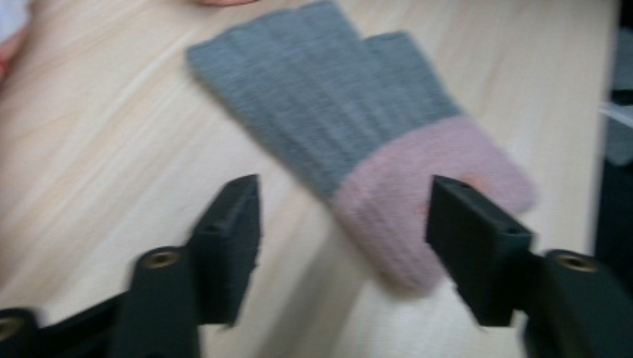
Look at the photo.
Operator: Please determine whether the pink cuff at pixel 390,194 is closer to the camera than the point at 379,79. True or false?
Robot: True
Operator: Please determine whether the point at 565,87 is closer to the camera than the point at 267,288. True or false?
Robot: False
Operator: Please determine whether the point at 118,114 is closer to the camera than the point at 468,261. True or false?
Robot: False
